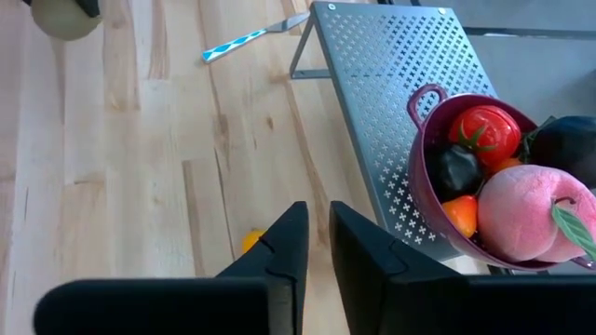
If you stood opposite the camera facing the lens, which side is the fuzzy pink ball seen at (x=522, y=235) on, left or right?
Left
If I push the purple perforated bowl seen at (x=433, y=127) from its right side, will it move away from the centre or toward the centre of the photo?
Toward the centre
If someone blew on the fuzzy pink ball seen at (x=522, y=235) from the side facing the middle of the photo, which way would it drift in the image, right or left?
Right
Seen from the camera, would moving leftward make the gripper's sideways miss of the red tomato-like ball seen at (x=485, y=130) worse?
Yes
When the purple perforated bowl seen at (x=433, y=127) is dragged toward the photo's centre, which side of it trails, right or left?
Right
